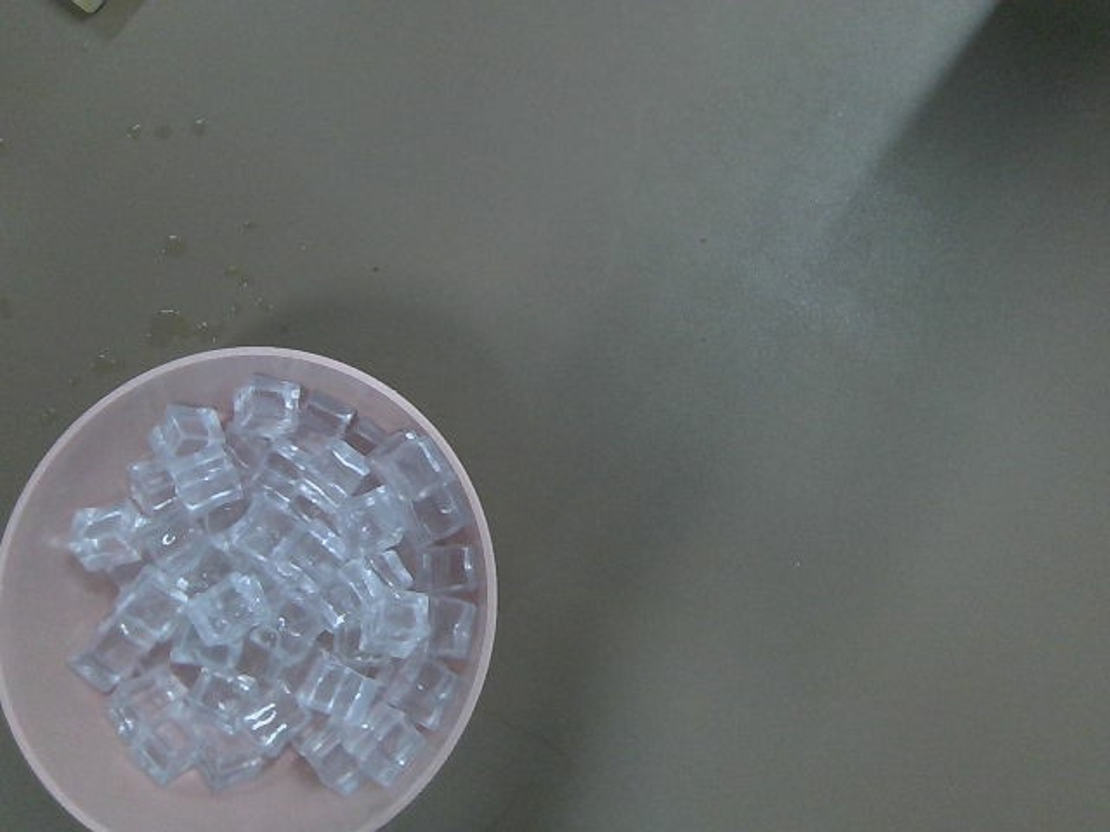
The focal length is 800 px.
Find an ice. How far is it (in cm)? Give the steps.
Position in the image: (267, 403)
Edge pixels: (234, 399), (297, 412)
Apparent size = √((297 − 234)² + (412 − 399)²) = 64 px
True size ≈ 2.7 cm
Distance from the camera = focal length × true size ÷ apparent size = 800 × 2.7 ÷ 64 = 33.8 cm
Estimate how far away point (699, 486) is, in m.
0.40
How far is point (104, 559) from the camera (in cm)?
34.2
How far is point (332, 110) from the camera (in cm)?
44.1
